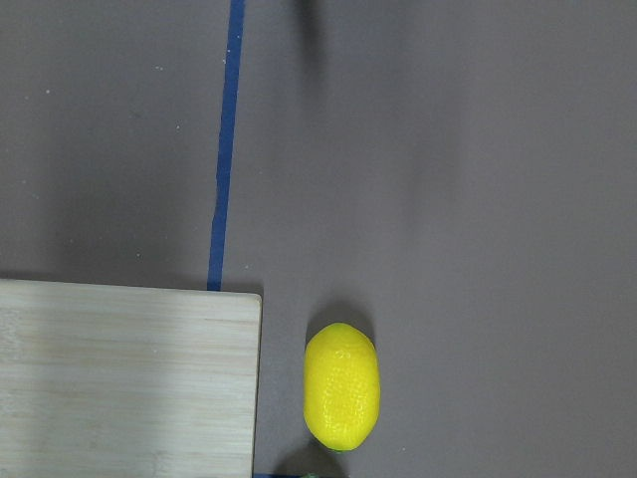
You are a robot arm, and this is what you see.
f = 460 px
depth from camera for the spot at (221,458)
I'd estimate 13.1 inches.

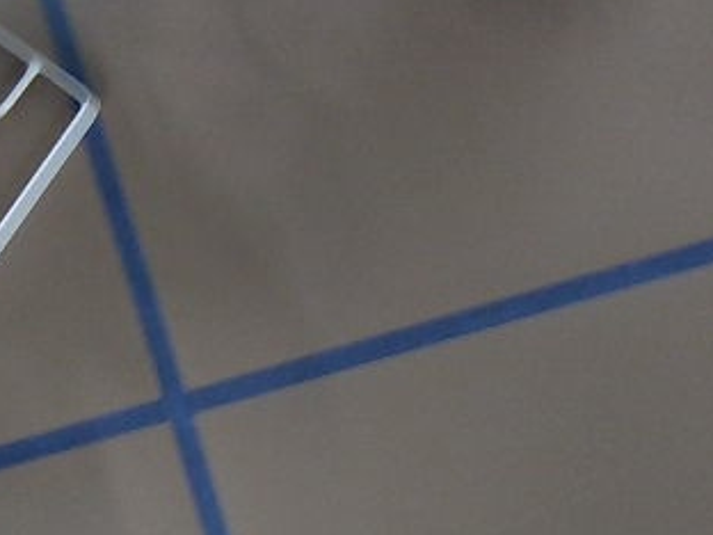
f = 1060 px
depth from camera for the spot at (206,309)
I'd estimate 16.5 inches.

